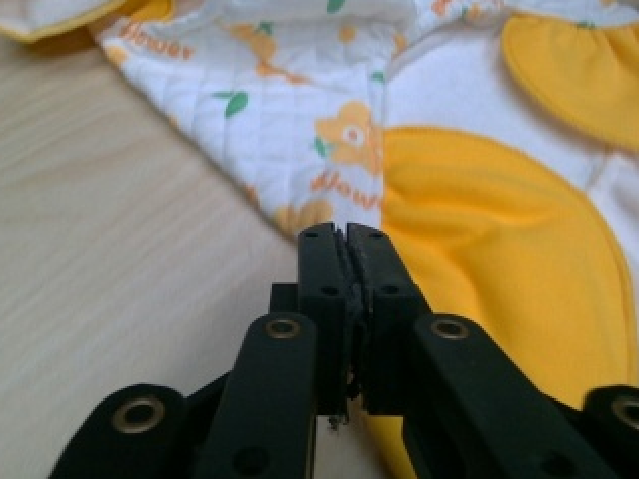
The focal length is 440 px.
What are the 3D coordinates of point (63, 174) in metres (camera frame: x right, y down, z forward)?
(-0.086, -0.022, 0.144)

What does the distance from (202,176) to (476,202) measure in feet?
0.300

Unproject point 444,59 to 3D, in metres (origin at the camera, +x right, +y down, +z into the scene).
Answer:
(0.052, -0.075, 0.185)

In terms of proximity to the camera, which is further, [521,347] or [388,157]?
[388,157]

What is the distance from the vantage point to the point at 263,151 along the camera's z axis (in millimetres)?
146

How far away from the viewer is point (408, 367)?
0.237 ft

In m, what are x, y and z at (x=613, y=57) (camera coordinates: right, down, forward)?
(0.123, -0.076, 0.186)

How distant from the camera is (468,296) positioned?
125 mm

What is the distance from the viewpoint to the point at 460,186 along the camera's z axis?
0.480ft

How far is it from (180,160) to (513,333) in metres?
0.118

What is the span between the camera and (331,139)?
0.493ft

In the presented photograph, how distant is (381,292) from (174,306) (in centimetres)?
7.4

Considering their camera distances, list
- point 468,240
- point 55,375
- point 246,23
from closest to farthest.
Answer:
point 55,375 → point 468,240 → point 246,23

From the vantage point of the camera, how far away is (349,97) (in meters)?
0.161

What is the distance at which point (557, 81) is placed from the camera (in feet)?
0.570

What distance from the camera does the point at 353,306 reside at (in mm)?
79

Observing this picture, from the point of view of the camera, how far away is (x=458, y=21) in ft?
0.617

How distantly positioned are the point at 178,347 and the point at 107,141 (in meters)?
0.080

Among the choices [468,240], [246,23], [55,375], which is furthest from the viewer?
[246,23]

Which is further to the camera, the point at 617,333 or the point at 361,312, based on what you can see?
the point at 617,333

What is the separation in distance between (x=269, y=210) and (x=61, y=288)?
6.6 cm

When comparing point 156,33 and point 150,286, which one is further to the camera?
point 156,33
